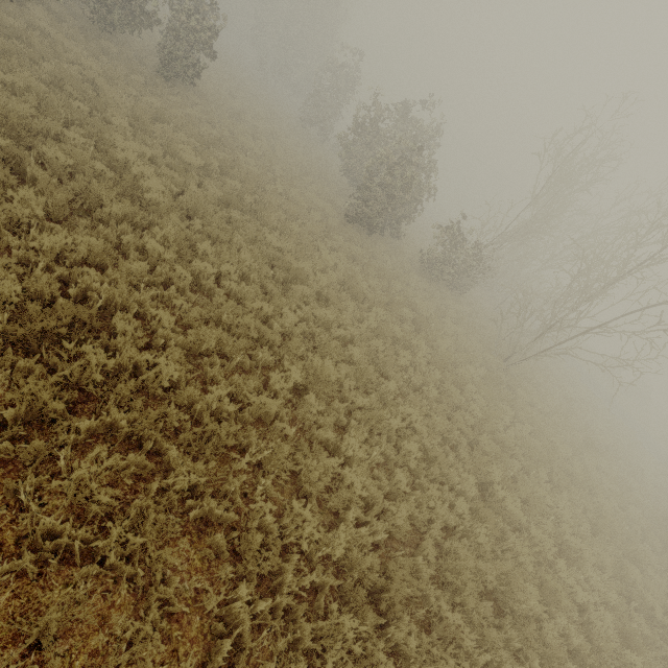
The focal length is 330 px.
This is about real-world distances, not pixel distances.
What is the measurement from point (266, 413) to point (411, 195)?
16148mm

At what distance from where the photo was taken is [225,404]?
5.25m

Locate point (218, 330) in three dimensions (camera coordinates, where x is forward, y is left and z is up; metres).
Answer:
(5.79, 2.00, 0.06)

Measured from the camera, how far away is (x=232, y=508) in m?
4.41

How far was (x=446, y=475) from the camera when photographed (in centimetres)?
781

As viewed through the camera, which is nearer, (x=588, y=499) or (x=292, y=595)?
(x=292, y=595)

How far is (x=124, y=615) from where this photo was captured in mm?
3195

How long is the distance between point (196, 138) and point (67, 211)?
852cm

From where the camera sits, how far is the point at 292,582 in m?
4.21

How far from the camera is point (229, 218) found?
412 inches

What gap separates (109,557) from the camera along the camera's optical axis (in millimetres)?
3314

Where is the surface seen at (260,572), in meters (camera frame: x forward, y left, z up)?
(4.12, 0.91, -2.95)

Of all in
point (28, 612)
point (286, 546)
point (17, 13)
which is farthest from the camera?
point (17, 13)

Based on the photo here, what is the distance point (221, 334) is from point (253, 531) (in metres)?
3.17

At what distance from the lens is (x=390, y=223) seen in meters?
19.4

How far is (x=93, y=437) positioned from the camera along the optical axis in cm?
423

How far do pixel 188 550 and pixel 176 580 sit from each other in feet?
1.50

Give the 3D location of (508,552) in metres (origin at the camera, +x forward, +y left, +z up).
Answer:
(7.04, -3.69, -4.61)

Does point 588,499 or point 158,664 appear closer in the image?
point 158,664

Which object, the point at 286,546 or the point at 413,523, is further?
the point at 413,523

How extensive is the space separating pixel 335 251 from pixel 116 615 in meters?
12.6

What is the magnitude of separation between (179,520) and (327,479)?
2.32 metres

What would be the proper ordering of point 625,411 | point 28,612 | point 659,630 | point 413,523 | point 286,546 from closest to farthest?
point 28,612 < point 286,546 < point 413,523 < point 659,630 < point 625,411
